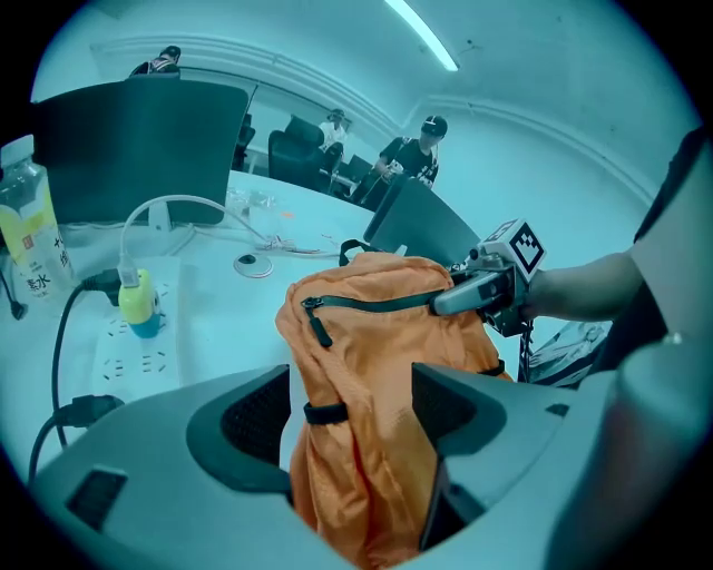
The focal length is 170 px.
How much farther off is pixel (398, 220) than pixel (293, 374)? (in centimeters) A rough figure will do.
=> Roughly 31 cm.
How distant is pixel (300, 193) from pixel (293, 374)? (in centimeters) A rough figure will do.
=> Roughly 78 cm.
Work out how far pixel (496, 308) is from the camera's viewpoint. (in centimeters) A rough figure will do.
=> Roughly 20 cm.
depth from camera for pixel (414, 188)
(in centimeters) A rough figure will do.
=> Roughly 41 cm.
Pixel (445, 233) or pixel (477, 218): which one is nearer the camera?
=> Pixel (445, 233).
At what distance from the camera does pixel (300, 193) appear? (in centimeters) A rough figure will do.
=> Roughly 71 cm.
